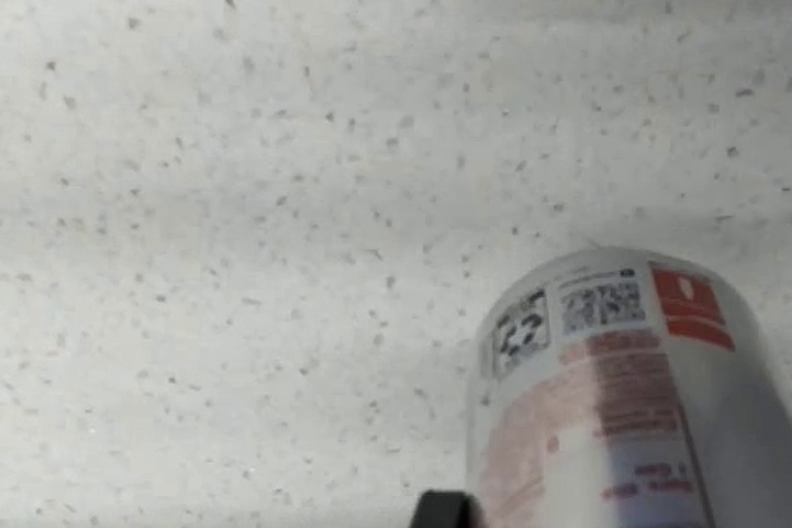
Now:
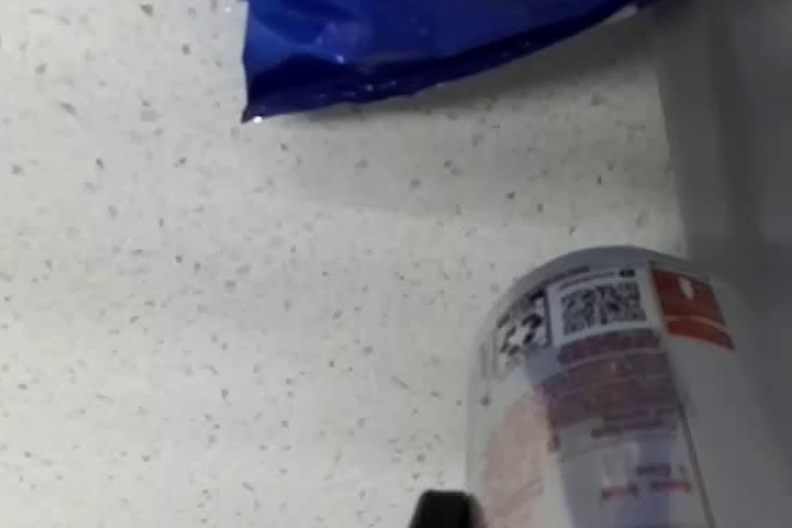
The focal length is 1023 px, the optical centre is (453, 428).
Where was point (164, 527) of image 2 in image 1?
[329, 451]
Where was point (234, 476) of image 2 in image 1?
[405, 383]
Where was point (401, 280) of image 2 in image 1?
[597, 112]
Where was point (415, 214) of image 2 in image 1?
[614, 21]
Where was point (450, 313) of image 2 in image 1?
[657, 148]
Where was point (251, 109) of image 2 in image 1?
out of view
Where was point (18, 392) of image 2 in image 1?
[156, 306]
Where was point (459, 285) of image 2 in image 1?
[668, 109]
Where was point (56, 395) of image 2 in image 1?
[199, 305]
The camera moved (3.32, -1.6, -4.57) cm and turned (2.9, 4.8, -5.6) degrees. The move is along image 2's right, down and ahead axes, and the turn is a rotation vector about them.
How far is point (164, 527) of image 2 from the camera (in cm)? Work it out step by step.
Match in image 1: (329, 451)
Lens distortion: small
Corrected for the turn = (329, 451) rotated by (-2.9, -4.8, 5.6) degrees = (236, 487)
Shift in x = 236 - 164 = 72 px
Pixels from centre = 236 - 453 = -217 px
Depth = (focal length * move right - pixels from centre * move ahead) / shift = (1023 * 3.32 - (-217) * (-4.57)) / 72 = (3396.36 - 991.69) / 72 = 2404.67 / 72 = 33.4 cm
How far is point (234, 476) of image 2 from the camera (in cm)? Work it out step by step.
Match in image 1: (405, 383)
Lens distortion: small
Corrected for the turn = (405, 383) rotated by (-2.9, -4.8, 5.6) degrees = (321, 426)
Shift in x = 321 - 234 = 87 px
Pixels from centre = 321 - 453 = -132 px
Depth = (focal length * move right - pixels from centre * move ahead) / shift = (1023 * 3.32 - (-132) * (-4.57)) / 87 = (3396.36 - 603.24) / 87 = 2793.12 / 87 = 32.1 cm
